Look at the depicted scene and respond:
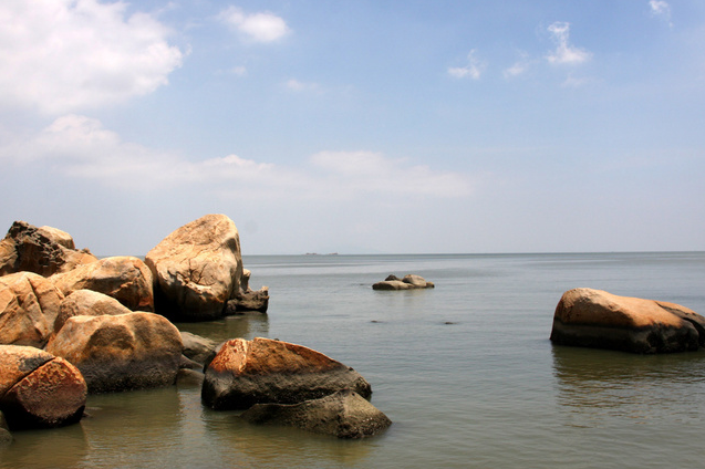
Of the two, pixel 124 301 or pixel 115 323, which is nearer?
pixel 115 323

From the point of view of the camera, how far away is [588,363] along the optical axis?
15215 mm

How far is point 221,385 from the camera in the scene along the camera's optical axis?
11.0m

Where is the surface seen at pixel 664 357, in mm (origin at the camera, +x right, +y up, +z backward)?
(8152, -3224, -15591)

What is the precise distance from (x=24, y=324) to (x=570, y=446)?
37.7 ft

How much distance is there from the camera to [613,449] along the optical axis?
8630mm

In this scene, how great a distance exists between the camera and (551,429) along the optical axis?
9583 mm

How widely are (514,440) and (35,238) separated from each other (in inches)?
839

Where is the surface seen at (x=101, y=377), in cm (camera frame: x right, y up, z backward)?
(-504, -287, -1196)

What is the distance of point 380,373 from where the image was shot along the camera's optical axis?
1423 cm

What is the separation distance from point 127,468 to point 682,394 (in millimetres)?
10316

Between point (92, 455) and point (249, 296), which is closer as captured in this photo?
point (92, 455)

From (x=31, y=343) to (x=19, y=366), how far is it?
4091 millimetres

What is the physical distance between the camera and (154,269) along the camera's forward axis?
925 inches

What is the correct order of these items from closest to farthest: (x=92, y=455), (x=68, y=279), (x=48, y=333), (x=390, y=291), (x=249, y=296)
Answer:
(x=92, y=455), (x=48, y=333), (x=68, y=279), (x=249, y=296), (x=390, y=291)

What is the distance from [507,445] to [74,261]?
68.5 feet

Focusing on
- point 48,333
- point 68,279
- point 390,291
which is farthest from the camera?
point 390,291

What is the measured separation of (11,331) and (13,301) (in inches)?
28.3

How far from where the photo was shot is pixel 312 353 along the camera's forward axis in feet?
36.2

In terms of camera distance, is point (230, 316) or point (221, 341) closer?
point (221, 341)

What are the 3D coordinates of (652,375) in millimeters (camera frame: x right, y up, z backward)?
(6825, -3212, -13589)

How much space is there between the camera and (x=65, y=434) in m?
9.38

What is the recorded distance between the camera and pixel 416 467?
8065mm
